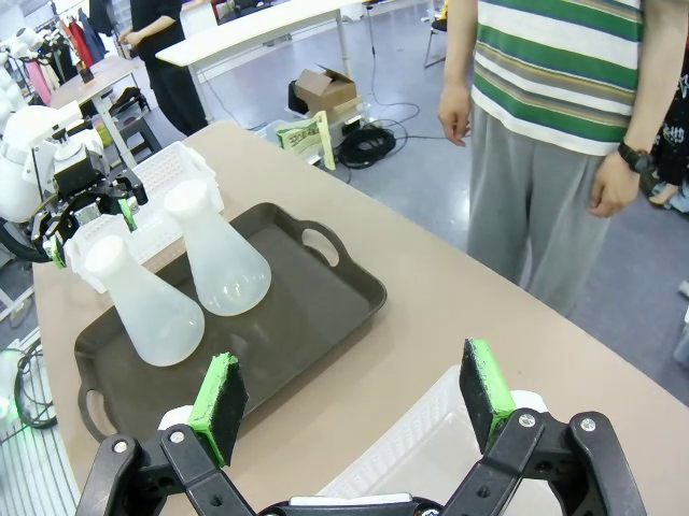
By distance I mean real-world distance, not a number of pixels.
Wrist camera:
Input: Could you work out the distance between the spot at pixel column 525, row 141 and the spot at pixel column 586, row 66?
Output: A string stretched from the spot at pixel column 525, row 141 to the spot at pixel column 586, row 66 would measure 8.6 inches.
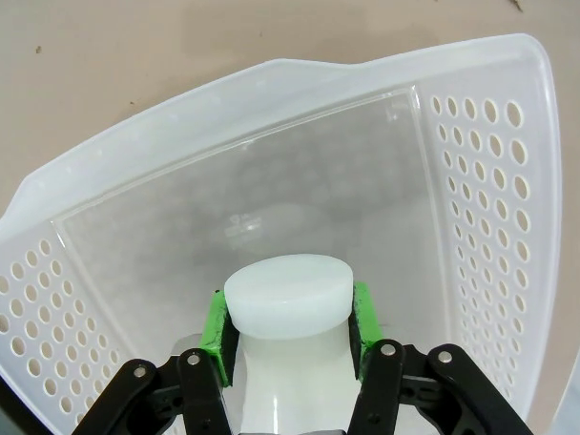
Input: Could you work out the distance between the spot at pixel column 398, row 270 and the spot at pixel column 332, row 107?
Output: A string stretched from the spot at pixel column 398, row 270 to the spot at pixel column 332, row 107 would measure 3.5 inches.
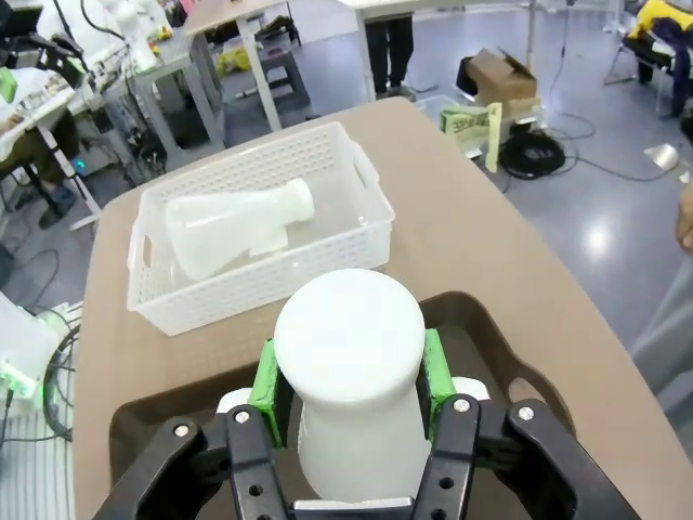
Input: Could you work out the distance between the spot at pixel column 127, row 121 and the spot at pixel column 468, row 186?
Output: A string stretched from the spot at pixel column 127, row 121 to the spot at pixel column 468, row 186 would measure 112.3 inches.
